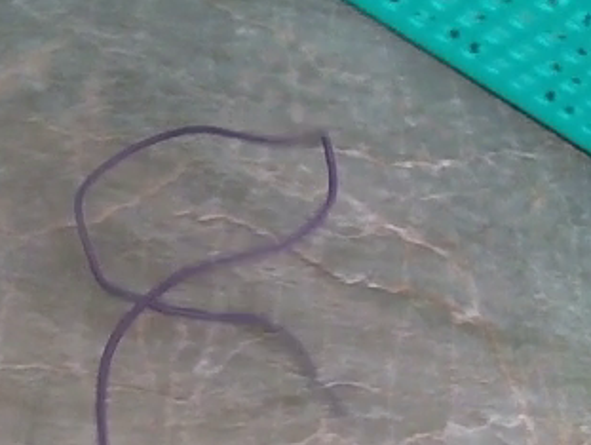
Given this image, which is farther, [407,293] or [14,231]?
[407,293]

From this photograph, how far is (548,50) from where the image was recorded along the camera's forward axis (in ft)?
0.773

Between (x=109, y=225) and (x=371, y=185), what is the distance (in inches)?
3.44

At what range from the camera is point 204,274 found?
208mm

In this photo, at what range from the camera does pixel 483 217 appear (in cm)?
26.1

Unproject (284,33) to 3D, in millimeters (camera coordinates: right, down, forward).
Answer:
(-4, -62, 248)

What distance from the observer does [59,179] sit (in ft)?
0.652

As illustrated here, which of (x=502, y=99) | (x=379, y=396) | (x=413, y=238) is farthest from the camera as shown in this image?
(x=502, y=99)

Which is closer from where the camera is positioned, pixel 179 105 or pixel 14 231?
pixel 14 231

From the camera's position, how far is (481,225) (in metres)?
0.259

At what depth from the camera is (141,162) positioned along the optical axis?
0.692 feet

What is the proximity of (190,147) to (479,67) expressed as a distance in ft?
0.356

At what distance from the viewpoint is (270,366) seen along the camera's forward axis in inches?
8.19

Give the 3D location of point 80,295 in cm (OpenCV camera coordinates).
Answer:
(-5.6, 1.9, 19.1)

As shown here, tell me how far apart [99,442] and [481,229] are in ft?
0.477

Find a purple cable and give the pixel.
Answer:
(151,299)

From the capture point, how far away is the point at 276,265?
21.9 cm

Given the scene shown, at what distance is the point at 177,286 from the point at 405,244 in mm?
79
